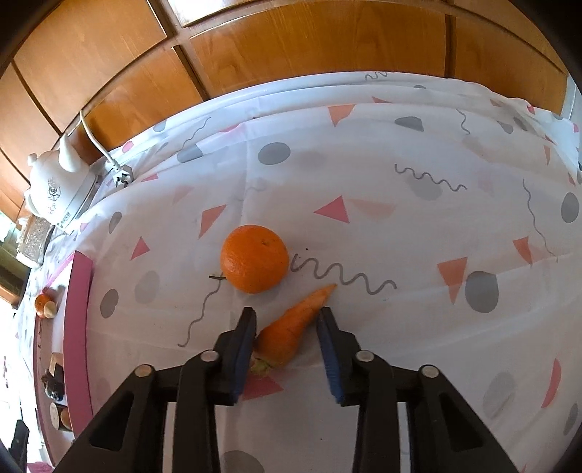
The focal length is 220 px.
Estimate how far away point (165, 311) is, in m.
0.146
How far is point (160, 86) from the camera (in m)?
0.236
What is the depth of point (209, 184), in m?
0.199
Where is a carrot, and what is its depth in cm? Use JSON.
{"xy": [277, 342], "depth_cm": 10.7}
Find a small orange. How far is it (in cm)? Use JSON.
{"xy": [253, 253], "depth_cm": 11.7}
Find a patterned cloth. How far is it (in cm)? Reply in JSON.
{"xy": [431, 196], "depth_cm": 14.0}
